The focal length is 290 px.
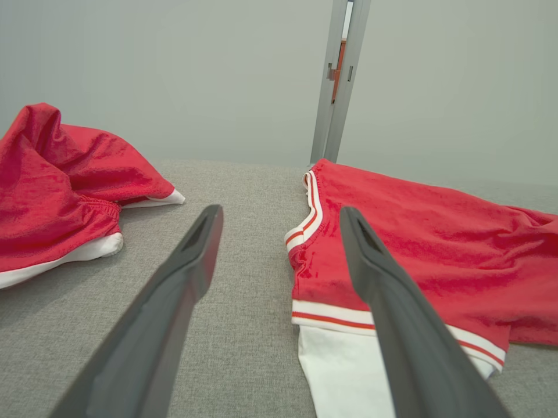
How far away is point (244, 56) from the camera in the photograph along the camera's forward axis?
64.6 cm

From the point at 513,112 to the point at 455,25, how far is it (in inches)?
11.95

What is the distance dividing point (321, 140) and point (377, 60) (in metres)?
0.23

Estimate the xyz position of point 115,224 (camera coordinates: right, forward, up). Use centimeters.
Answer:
(-15.0, 25.6, -1.5)

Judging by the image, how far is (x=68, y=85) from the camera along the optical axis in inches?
25.58

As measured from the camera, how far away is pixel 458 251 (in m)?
0.28

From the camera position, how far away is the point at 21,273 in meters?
0.19

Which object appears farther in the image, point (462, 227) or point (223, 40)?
point (223, 40)

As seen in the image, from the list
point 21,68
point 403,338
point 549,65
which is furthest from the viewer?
point 549,65

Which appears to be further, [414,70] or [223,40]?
[414,70]

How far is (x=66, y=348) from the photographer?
19.1 centimetres

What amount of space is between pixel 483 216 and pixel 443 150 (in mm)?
582

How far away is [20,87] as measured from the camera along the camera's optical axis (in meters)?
0.64

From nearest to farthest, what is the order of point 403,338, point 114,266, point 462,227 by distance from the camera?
point 403,338
point 114,266
point 462,227

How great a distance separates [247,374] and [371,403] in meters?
0.08

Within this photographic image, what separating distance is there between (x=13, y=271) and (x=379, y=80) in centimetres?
75.7

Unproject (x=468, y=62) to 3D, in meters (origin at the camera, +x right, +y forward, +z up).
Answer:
(0.463, 0.677, 0.359)

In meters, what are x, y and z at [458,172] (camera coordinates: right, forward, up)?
(0.533, 0.842, 0.110)

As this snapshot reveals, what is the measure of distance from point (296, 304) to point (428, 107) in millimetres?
730

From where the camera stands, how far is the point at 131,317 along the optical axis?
6.3cm

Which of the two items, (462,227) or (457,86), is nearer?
(462,227)

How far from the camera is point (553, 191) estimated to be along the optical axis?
48.8cm

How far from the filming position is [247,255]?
27.4 cm
